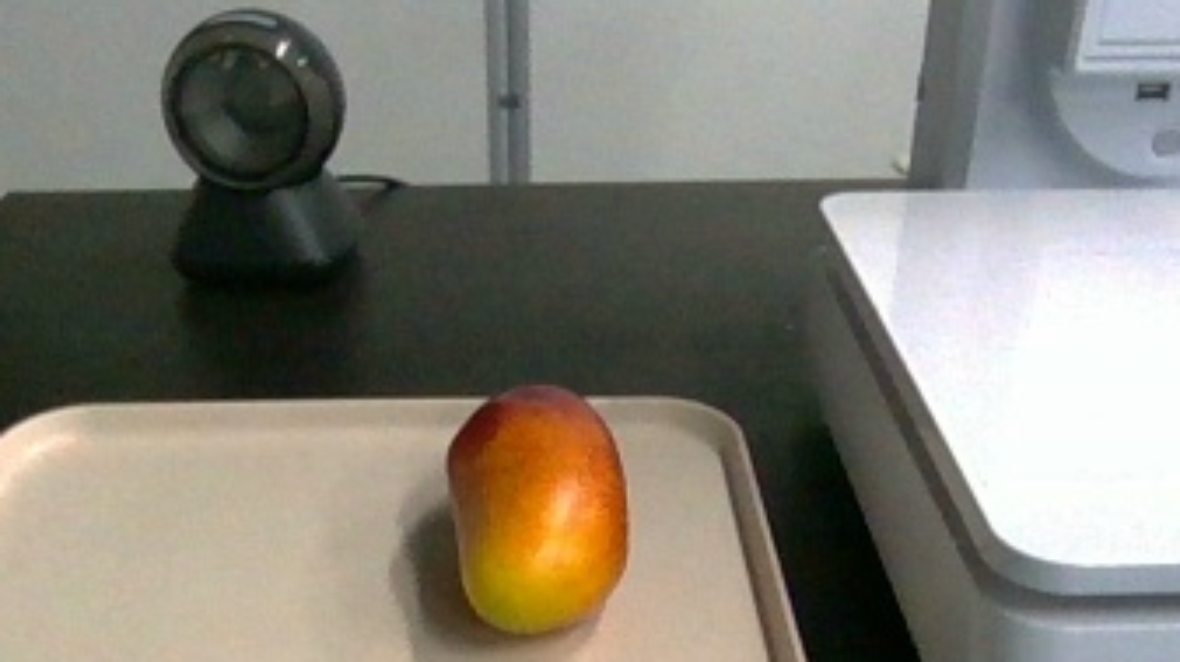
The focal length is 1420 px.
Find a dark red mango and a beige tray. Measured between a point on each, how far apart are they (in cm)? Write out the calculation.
Dark red mango: at (540, 506), depth: about 44.7 cm
Beige tray: at (166, 597), depth: about 49.0 cm
Gap across the image: about 13.3 cm
Depth gap = 49.0 - 44.7 = 4.3 cm
Distance = sqrt(gap across the image^2 + depth gap^2) = sqrt(13.3^2 + 4.3^2) = 14.0 cm
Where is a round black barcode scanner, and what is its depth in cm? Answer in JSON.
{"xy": [264, 148], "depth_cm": 71.4}
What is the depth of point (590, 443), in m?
0.471
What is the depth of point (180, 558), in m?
0.509
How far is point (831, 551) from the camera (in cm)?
51.0
